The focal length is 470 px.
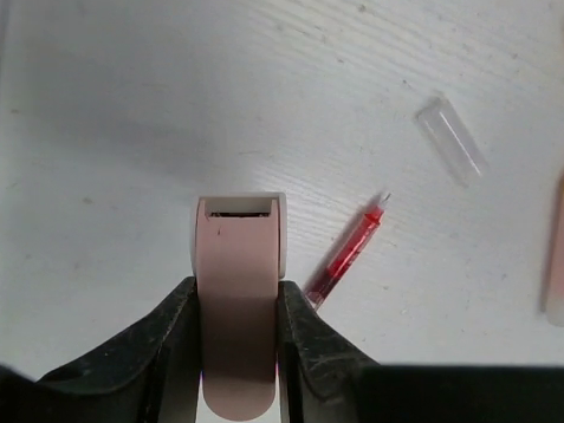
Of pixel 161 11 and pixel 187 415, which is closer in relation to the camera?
pixel 187 415

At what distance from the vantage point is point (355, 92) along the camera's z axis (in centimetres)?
20.6

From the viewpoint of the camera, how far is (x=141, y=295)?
0.232 m

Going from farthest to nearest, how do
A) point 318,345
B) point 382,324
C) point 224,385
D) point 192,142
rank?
point 382,324 > point 192,142 > point 224,385 > point 318,345

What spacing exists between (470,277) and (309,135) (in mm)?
118

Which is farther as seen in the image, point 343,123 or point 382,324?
point 382,324

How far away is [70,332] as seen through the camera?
23.6 centimetres

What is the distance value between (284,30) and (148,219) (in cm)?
10.3

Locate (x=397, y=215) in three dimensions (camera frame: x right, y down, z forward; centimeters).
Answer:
(5.7, 0.2, 23.1)

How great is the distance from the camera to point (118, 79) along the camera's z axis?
193 mm

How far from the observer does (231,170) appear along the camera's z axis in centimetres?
21.3

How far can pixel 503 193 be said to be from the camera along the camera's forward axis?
0.232 metres

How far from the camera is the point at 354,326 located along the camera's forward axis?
25.4 cm

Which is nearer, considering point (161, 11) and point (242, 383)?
point (242, 383)

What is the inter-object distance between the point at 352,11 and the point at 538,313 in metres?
0.194

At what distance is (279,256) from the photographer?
0.133m

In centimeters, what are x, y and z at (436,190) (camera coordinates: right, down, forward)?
(7.4, -1.0, 22.8)

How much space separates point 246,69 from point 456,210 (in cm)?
12.3

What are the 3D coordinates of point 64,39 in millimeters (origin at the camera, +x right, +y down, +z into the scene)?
(-87, -69, 185)

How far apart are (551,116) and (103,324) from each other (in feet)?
0.790

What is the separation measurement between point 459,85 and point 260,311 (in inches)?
5.59

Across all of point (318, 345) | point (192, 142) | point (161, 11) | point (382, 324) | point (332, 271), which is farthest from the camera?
point (382, 324)

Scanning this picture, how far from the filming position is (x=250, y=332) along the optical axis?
0.435ft
